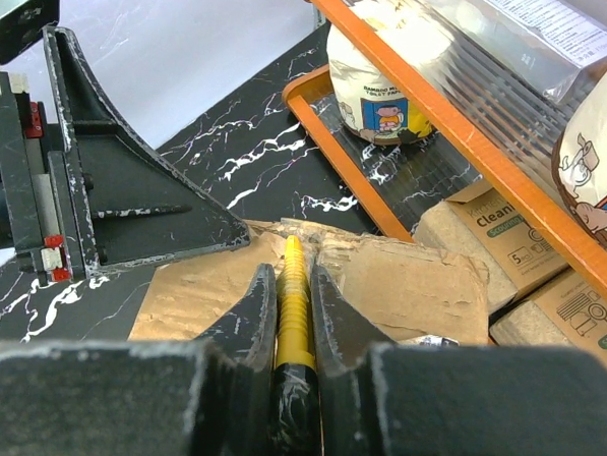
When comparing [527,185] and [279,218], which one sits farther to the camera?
[279,218]

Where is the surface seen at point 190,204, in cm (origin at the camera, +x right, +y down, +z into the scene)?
(-5.4, -1.1, 19.1)

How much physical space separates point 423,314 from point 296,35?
1.752 ft

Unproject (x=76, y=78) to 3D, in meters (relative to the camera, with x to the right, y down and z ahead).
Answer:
(-0.094, -0.062, 0.163)

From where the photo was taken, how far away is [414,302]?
20.6cm

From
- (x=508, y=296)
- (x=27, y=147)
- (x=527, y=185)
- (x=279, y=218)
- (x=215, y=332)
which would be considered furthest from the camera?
(x=279, y=218)

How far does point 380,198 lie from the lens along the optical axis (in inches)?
16.84

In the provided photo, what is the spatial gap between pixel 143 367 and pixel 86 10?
496 mm

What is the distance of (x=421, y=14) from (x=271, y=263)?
11.86 inches

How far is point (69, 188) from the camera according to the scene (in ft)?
0.491

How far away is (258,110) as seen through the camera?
54.1cm

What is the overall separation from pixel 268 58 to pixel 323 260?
0.460 metres

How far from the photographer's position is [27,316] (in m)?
0.442

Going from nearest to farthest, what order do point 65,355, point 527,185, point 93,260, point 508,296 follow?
point 65,355 → point 93,260 → point 527,185 → point 508,296

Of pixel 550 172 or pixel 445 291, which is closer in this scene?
pixel 445 291

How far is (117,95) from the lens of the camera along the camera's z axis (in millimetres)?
489

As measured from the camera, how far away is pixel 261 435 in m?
0.068

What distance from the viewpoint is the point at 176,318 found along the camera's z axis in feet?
0.717

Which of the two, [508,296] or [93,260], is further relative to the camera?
[508,296]

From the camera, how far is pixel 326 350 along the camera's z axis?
0.075m

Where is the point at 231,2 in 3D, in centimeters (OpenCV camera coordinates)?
(-9.5, -29.7, 51.9)

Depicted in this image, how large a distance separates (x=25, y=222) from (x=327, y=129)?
0.365 m

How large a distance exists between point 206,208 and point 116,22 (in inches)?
14.37
